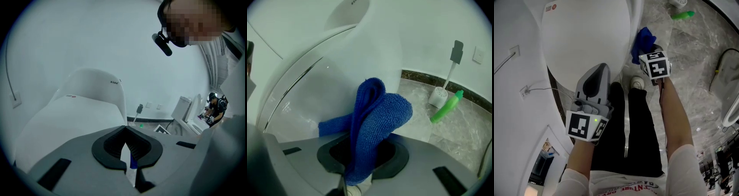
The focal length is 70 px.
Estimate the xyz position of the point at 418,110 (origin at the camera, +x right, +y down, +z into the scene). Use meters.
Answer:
(0.348, 0.087, 0.413)

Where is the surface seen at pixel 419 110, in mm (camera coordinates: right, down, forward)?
(362, 87, 410)

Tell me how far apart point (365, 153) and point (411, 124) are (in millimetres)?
437

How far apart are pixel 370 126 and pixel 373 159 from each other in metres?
0.046

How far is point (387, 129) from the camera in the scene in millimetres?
68

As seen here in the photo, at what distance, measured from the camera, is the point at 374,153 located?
0.066 meters

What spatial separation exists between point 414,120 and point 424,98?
19.4 cm

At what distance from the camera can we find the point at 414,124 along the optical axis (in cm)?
37.4

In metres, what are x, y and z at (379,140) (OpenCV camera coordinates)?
(0.011, 0.047, 0.065)

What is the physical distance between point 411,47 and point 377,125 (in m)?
0.585

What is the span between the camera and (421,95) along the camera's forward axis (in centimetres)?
46.2

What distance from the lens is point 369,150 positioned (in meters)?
0.065

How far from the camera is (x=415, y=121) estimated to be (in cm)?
38.2

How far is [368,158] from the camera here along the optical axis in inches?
2.52

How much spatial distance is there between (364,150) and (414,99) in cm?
53.2

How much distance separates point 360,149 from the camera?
2.62 inches

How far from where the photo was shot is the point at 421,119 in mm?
376

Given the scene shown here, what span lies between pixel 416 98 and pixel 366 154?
547 millimetres
